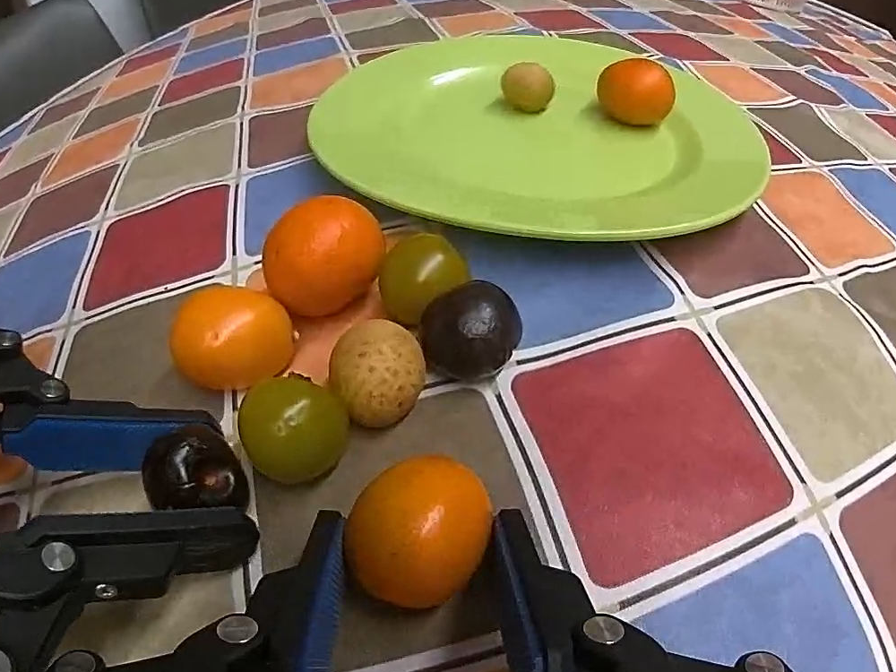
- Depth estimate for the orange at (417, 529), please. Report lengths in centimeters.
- Approximately 10.4 cm.
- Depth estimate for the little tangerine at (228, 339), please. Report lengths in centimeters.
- Approximately 14.6 cm.
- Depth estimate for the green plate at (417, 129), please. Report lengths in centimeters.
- Approximately 24.9 cm.
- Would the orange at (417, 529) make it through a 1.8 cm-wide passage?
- No
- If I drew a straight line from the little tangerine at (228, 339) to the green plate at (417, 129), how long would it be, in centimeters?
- Around 15.9 cm.
